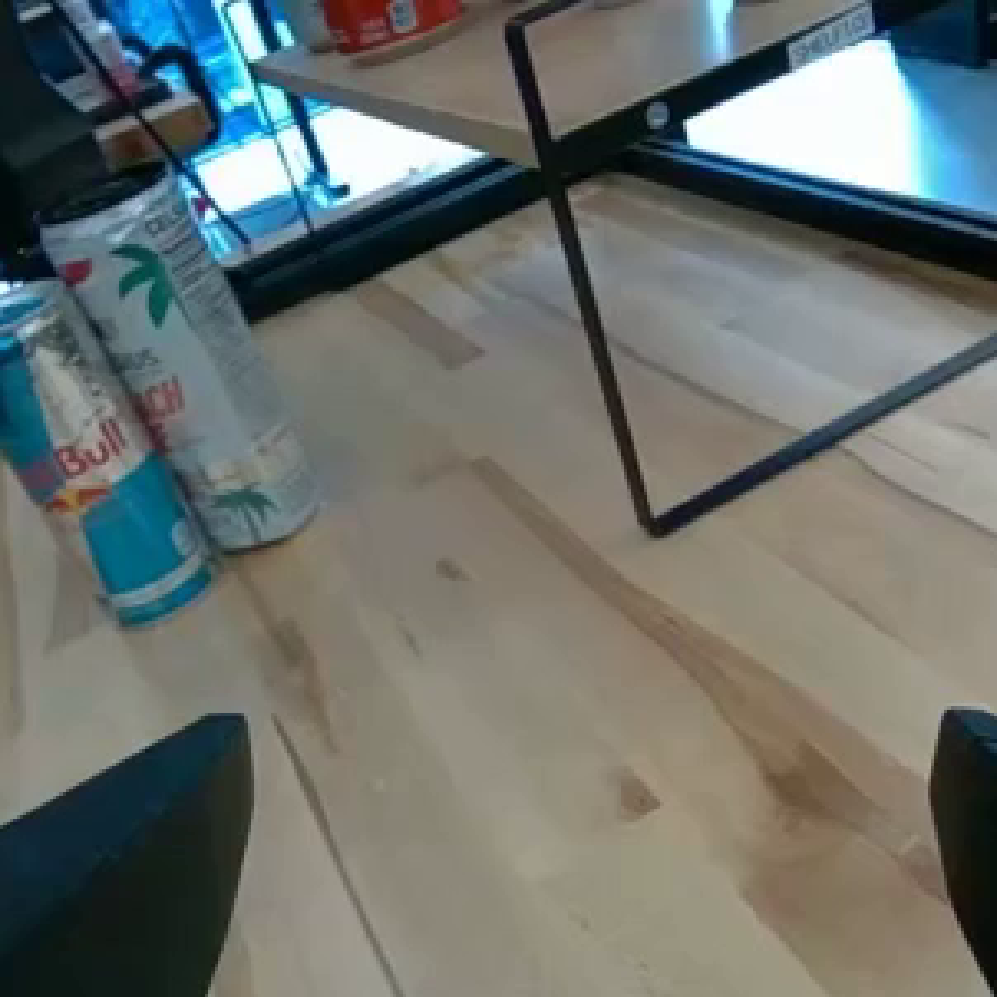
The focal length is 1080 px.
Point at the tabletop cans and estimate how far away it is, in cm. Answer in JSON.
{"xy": [137, 447], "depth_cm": 43.8}
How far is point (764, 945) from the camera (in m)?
0.257
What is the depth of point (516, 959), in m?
0.275
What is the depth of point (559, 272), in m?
0.627
